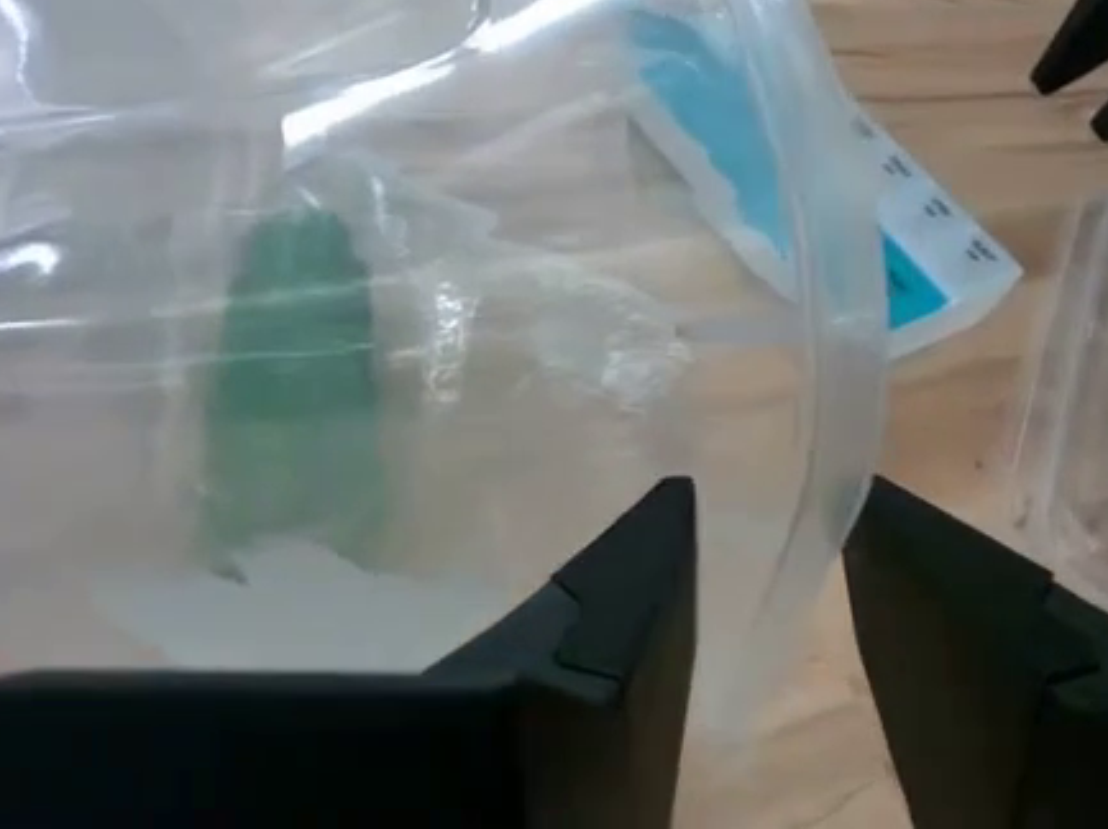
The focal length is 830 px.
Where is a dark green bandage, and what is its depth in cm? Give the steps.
Location: (298, 382)
Edges: (212, 379), (373, 376)
Size in the image = sqrt((373 - 212)**2 + (379 - 376)**2) = 161 px
True size ~ 4.8 cm
Distance from the camera = focal length * true size / size in the image = 830 * 4.8 / 161 = 24.7 cm
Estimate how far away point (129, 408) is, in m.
0.246
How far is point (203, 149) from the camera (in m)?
0.311
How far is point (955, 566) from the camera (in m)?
0.077
